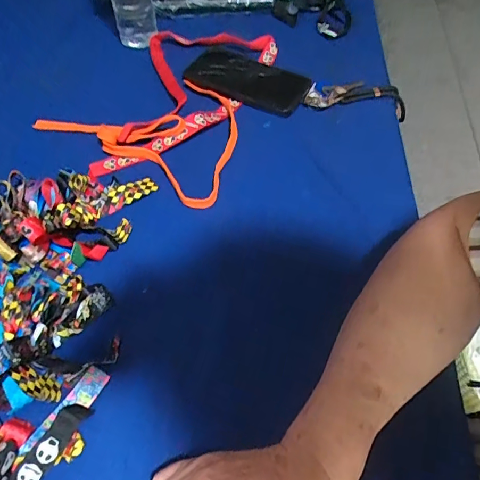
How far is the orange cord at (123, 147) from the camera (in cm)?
51.7
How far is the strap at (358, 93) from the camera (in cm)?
56.7
